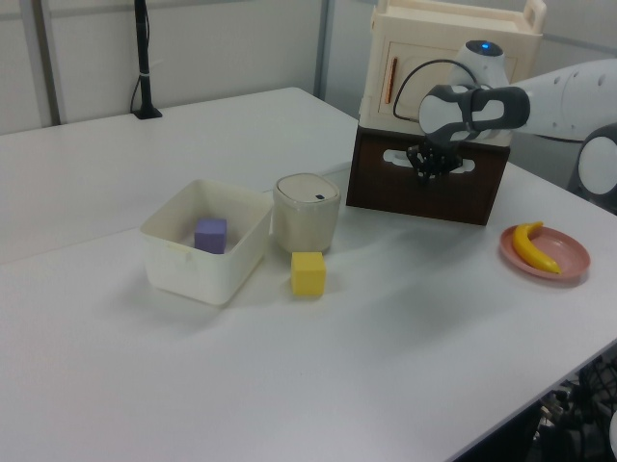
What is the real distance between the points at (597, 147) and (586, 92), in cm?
11.9
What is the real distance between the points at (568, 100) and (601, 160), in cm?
15.3
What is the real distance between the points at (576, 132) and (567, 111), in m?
0.033
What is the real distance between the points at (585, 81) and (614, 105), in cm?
6.0
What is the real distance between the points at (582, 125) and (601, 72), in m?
0.070
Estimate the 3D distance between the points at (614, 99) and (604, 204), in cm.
13.9
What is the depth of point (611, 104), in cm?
73.3
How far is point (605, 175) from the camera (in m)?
0.671
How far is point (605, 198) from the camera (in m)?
0.685
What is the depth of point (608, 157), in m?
0.667
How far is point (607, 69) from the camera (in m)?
0.751
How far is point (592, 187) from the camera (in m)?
0.695
